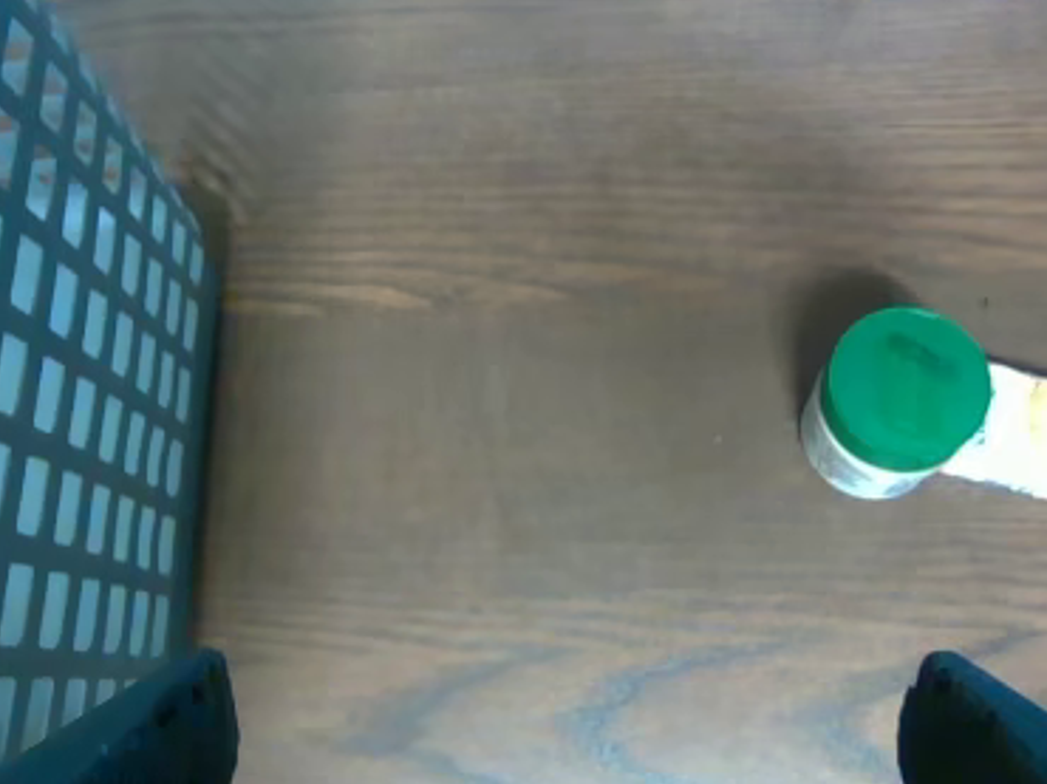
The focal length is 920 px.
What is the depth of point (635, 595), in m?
0.440
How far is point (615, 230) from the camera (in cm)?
49.9
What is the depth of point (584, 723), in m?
0.425
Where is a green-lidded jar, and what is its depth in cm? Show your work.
Pixel: (898, 408)
Edge pixels: (837, 346), (947, 456)
Span in the image = √((947 - 837)² + (456 - 346)²) = 156 px
Actual span ≈ 6.1 cm
Distance from the camera = focal length × actual span / span in the image = 920 × 6.1 / 156 = 36.0 cm
